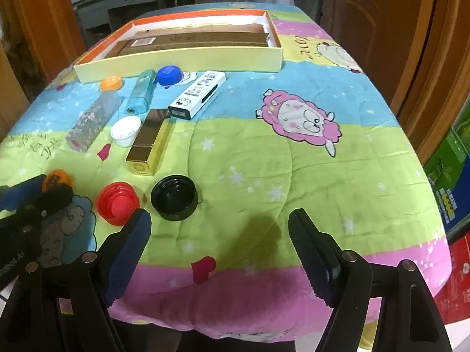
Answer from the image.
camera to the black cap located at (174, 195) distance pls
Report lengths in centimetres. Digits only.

14.1

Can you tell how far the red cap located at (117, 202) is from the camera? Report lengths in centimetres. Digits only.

14.6

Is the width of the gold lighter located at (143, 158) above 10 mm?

Yes.

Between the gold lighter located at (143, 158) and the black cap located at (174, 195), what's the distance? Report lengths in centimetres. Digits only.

3.8

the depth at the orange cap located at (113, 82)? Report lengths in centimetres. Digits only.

25.7

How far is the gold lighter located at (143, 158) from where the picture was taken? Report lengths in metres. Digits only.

0.154

